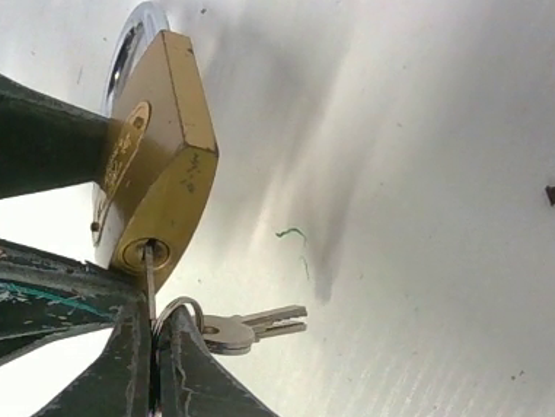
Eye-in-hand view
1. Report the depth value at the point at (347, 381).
~18.7 cm.
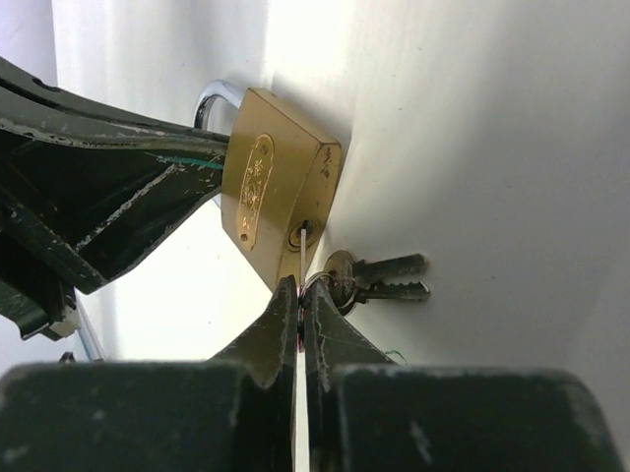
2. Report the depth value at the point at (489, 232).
~10.8 cm.
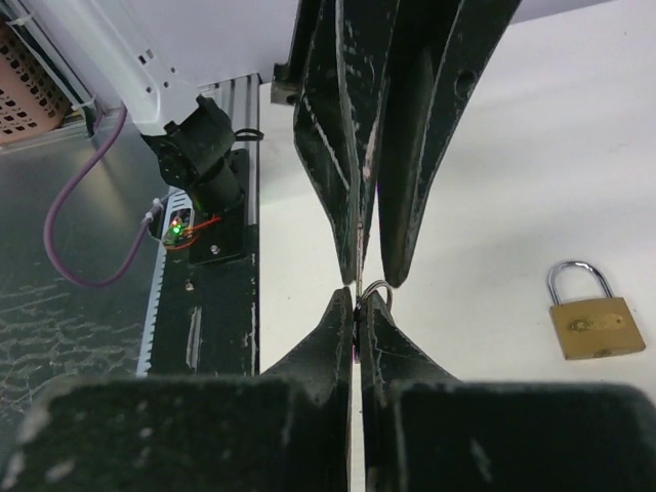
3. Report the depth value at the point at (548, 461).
~2.9 cm.
